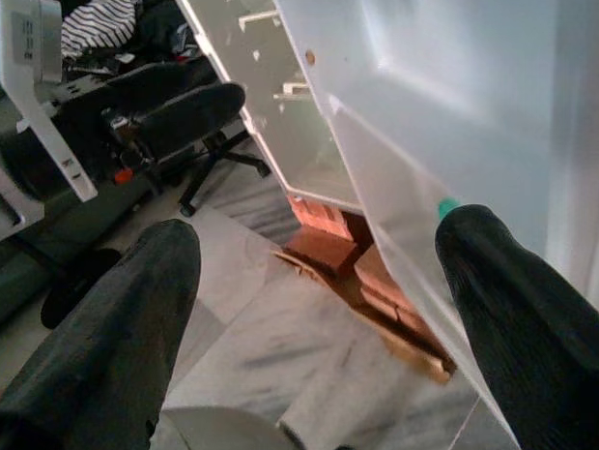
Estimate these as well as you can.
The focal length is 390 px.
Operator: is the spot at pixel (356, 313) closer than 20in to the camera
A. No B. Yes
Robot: A. No
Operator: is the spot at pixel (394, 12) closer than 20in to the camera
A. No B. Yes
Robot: B. Yes
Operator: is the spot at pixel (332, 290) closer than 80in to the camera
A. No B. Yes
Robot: B. Yes
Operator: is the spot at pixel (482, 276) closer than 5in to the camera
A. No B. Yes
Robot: B. Yes
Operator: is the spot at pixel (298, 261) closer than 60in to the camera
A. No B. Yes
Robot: B. Yes
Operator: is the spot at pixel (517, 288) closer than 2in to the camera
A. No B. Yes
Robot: A. No
